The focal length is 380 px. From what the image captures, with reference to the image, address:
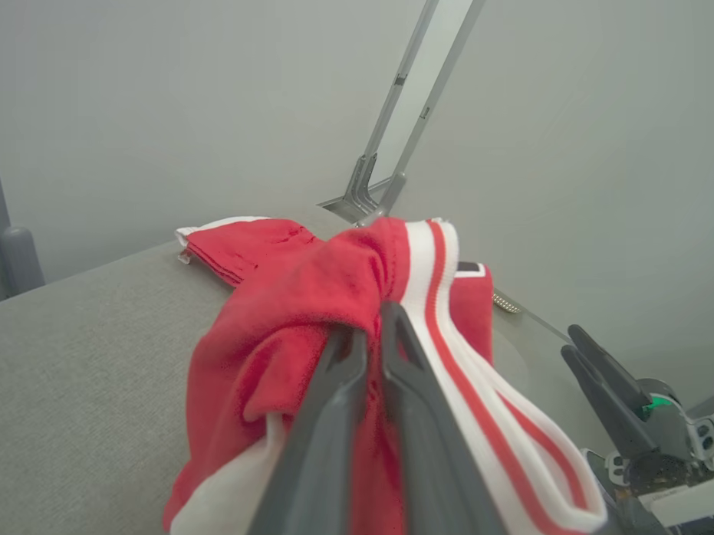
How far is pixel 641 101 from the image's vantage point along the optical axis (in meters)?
0.763

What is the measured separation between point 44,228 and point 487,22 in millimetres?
1041

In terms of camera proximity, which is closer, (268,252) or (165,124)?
(268,252)

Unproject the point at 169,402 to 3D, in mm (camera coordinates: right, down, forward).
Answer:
(-159, 115, 322)

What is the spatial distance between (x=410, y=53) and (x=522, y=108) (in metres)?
0.391

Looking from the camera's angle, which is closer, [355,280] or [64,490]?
[355,280]

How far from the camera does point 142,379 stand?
331 mm

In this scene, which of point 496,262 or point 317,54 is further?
point 496,262

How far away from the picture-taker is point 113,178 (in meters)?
0.666

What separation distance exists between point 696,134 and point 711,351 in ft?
1.504

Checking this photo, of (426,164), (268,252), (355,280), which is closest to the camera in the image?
(355,280)

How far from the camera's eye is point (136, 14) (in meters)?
0.541

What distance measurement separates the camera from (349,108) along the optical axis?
106.8 cm

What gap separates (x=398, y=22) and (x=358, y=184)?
1.658ft

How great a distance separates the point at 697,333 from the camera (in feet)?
2.476

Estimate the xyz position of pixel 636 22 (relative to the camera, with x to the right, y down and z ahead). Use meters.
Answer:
(0.574, -0.507, 0.737)

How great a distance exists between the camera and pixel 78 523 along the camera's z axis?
9.43 inches

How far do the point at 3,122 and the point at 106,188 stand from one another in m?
0.179

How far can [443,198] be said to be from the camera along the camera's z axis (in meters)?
1.165

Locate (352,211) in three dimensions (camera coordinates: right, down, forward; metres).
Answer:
(-0.015, -0.204, 1.398)

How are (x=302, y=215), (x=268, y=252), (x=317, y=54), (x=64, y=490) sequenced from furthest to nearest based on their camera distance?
(x=317, y=54) → (x=302, y=215) → (x=268, y=252) → (x=64, y=490)

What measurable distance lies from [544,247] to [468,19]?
636 mm

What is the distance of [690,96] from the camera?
700mm
